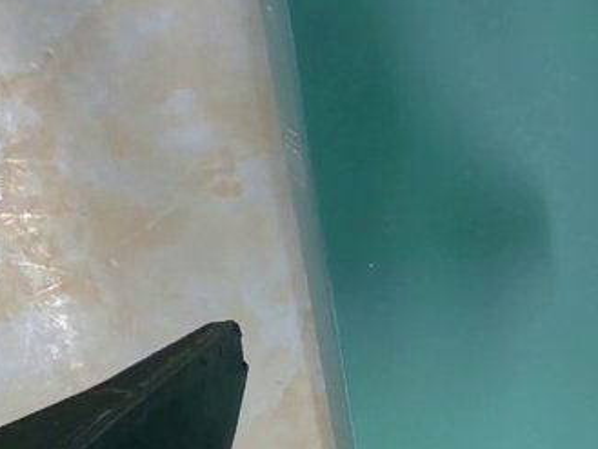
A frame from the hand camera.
<question>how far away is the spot at [395, 439] from the camera in this shot</question>
<answer>205 millimeters</answer>
<question>Measure how much further back the spot at [351, 215] is relative to the spot at [69, 433].</question>
<answer>92 millimeters</answer>
<question>Could you estimate how far the spot at [59, 346] is from the camera?</question>
<answer>212 millimeters</answer>
<question>what depth is the spot at [588, 35] at</question>
<answer>178 millimeters</answer>
<question>Give me the depth of the spot at [498, 271].</question>
<answer>194 millimeters</answer>
<question>I need the actual distance from the spot at [351, 215] to the spot at [588, 35], not the on-screen one.</question>
<answer>71 millimeters</answer>
<question>Compute the depth of the spot at [511, 126] in camera coordinates.</question>
<answer>184 millimeters</answer>
